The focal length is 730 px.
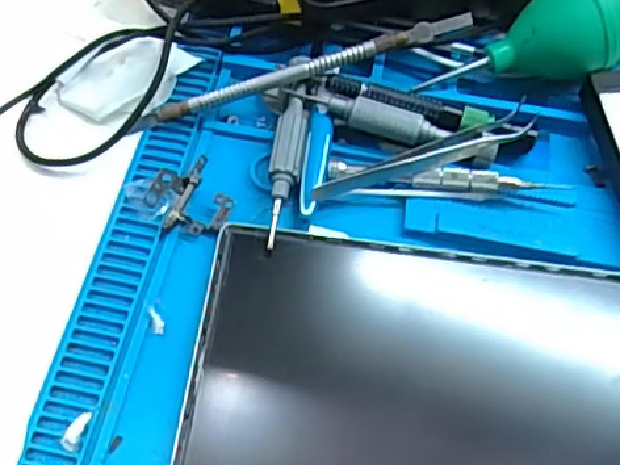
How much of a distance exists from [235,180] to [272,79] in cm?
5.7

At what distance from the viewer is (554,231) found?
1.142 feet

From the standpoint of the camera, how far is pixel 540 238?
34.2cm

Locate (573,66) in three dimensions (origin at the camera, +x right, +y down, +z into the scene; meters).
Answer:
(0.135, -0.085, 0.381)

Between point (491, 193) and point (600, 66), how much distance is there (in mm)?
94

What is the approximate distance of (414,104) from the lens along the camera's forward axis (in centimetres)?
37.0

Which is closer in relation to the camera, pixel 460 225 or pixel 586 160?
pixel 460 225

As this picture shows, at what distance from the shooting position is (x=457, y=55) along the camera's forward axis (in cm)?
40.4

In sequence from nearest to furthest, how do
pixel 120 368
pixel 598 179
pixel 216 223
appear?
pixel 120 368 → pixel 216 223 → pixel 598 179

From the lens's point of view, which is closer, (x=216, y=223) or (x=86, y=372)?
(x=86, y=372)

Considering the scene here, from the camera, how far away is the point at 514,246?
0.340 meters

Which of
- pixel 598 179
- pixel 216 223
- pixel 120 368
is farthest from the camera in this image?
pixel 598 179

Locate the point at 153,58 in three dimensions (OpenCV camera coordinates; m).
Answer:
(-0.080, -0.089, 0.368)

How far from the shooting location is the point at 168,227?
338mm

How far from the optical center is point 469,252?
33.9 centimetres

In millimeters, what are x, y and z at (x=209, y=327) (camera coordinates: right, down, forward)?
(-43, 41, 309)

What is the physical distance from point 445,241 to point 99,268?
0.526 feet

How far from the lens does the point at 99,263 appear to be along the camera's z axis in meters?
0.329

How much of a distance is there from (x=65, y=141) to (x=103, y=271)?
83 millimetres

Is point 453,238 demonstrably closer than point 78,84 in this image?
Yes

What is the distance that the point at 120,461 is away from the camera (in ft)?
0.932

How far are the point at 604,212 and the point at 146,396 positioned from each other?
0.230m

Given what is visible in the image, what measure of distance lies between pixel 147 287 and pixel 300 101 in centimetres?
12.2
